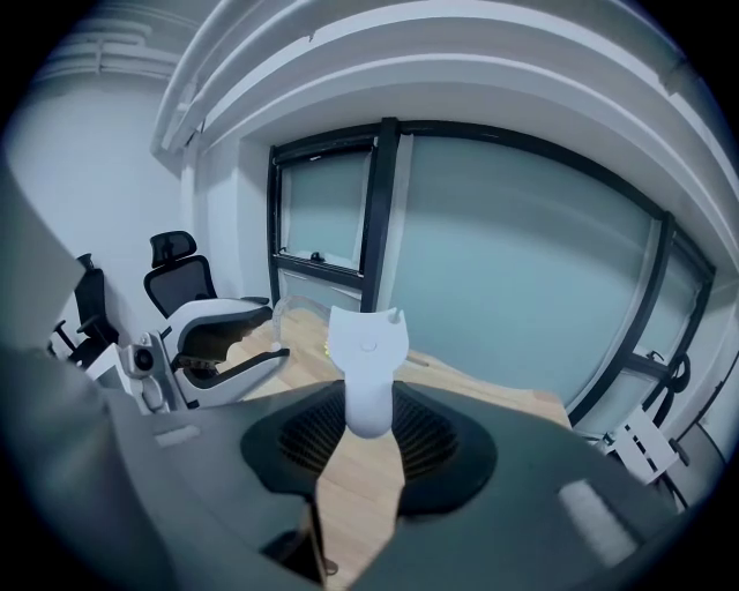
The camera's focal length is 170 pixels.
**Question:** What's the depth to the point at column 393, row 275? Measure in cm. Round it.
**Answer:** 100 centimetres

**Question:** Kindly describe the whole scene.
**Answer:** A wide-angle camera looks out over a gripper with dark, ridged fingers, with a smooth white object between them and a light wooden table beyond. Another white and black mechanical gripper is visible on the left, with black office chairs behind it. The background consists of white walls, overhead pipes and dark-framed windows with frosted panes.

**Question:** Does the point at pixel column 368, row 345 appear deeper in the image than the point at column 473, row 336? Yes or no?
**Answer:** no

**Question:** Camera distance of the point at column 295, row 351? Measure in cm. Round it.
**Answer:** 64 centimetres

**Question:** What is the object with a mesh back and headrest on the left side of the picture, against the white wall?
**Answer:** It is a black office chair.

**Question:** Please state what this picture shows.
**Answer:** The picture is a fisheye view from a gripper, whose dark fingers are near a white object above a light wooden table in a room with large frosted windows.

